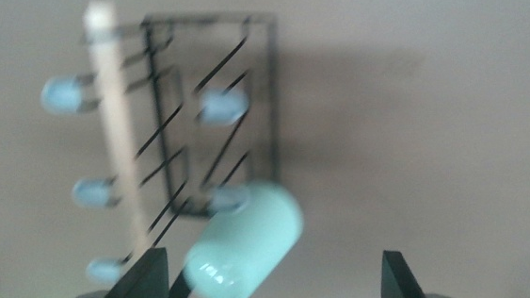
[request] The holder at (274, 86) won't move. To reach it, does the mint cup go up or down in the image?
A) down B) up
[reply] B
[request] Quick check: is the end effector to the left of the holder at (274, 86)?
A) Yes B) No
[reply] B
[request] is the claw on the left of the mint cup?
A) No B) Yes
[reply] A
